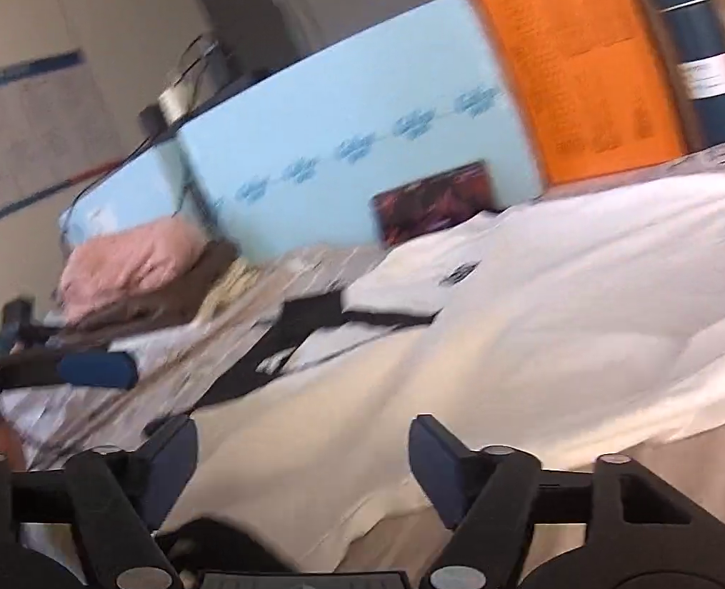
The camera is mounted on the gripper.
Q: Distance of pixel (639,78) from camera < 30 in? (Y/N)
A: Y.
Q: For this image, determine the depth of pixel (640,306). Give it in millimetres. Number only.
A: 277
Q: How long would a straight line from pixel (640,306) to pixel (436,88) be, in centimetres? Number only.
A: 44.0
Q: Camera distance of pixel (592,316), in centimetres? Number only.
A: 28.6
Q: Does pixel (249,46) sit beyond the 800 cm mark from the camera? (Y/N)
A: N.
